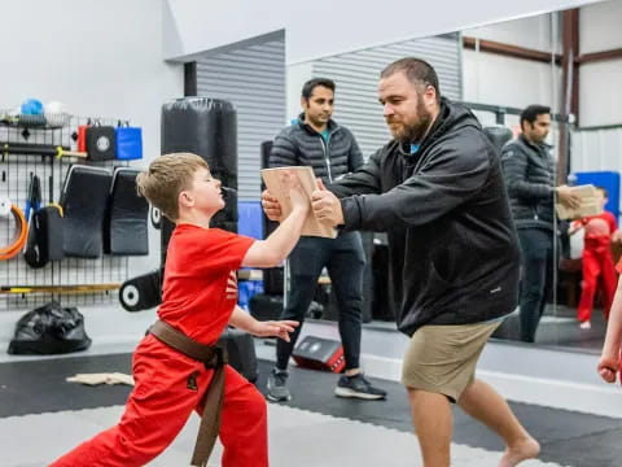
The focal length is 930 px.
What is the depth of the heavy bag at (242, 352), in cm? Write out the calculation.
Endpoints: (242, 331), (249, 382)
True span ≈ 28.3 cm
Apparent span = √((249 - 242)² + (382 - 331)²) = 51 px
Distance = focal length × true span / apparent span = 930 × 28.3 / 51 = 516.1 cm
